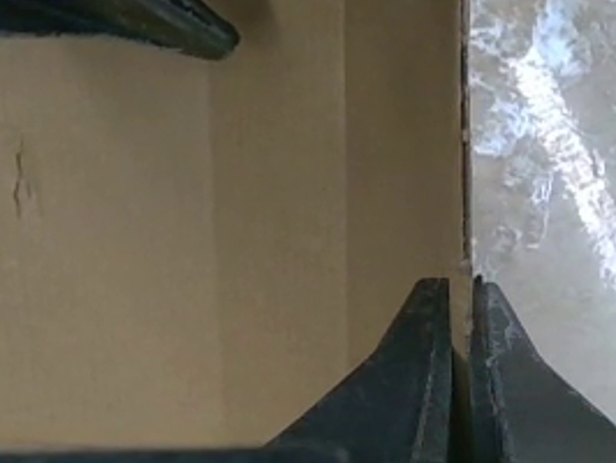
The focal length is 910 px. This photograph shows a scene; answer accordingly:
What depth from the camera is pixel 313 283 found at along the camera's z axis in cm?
26.4

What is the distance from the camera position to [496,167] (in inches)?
11.59

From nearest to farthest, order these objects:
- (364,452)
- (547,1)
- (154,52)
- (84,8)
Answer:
1. (364,452)
2. (84,8)
3. (154,52)
4. (547,1)

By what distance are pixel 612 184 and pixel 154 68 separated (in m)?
0.15

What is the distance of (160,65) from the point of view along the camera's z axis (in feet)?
0.87

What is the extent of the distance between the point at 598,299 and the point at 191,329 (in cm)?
13.0

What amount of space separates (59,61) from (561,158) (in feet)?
0.51

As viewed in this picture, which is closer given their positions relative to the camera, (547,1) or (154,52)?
(154,52)

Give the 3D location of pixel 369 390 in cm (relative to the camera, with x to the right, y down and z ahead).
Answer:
(0.7, 1.6, 9.6)

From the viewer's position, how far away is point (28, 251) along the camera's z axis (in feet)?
0.96

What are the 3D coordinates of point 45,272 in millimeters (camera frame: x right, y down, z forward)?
(-78, 12, 293)

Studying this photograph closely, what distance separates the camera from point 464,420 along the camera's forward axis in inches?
3.60

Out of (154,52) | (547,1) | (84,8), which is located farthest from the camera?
(547,1)

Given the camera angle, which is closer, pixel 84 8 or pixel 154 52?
pixel 84 8

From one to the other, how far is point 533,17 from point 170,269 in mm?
139

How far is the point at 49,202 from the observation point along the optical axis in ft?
0.94

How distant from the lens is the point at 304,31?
0.24 metres

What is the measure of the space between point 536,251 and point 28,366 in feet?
0.54

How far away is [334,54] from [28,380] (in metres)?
0.15

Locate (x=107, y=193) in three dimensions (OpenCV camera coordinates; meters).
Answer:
(-0.057, -0.012, 0.281)

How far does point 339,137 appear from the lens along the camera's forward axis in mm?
243

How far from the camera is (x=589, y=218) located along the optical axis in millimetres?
291
